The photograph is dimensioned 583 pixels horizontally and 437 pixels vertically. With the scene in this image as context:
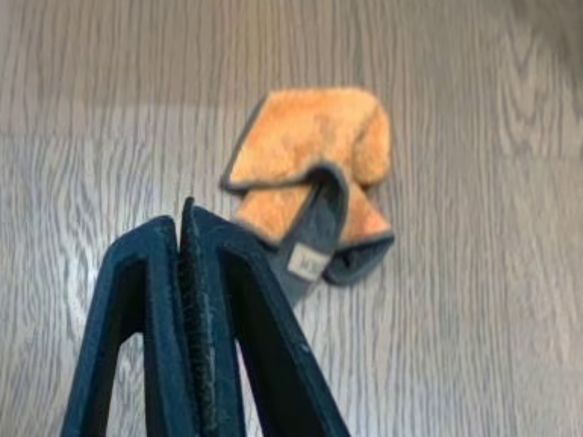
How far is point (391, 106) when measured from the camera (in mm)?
764

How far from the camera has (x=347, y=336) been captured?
2.274ft

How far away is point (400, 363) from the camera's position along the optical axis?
0.695 meters

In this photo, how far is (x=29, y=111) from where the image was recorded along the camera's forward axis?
2.295 feet

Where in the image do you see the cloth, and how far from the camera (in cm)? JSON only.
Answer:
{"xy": [312, 177], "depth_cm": 67.6}

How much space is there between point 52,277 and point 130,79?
6.49 inches

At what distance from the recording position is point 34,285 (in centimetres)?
65.6

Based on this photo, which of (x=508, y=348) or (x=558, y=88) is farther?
(x=558, y=88)

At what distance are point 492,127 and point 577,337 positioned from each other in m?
0.167

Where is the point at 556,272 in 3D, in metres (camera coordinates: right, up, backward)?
(0.184, -0.040, -0.745)

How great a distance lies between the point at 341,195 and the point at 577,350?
20.8cm

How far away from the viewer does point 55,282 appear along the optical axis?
2.163 feet

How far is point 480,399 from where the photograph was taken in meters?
0.698

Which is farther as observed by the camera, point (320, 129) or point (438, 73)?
point (438, 73)

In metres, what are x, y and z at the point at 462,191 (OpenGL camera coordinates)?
(0.120, 0.019, -0.751)

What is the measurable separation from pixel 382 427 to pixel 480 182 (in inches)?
7.91

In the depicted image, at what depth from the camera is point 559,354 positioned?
2.370 feet
